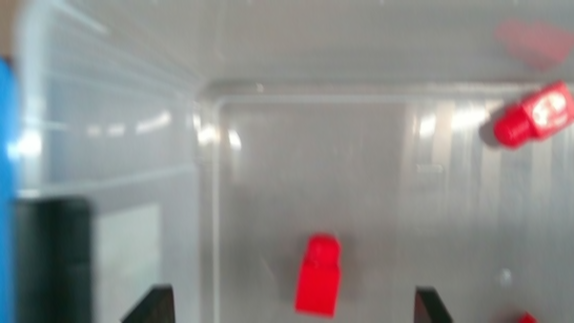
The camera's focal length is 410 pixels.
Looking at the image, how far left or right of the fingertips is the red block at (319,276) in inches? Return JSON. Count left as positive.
{"left_in": -0.4}

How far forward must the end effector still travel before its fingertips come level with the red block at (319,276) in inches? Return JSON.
{"estimate_in": 5.6}

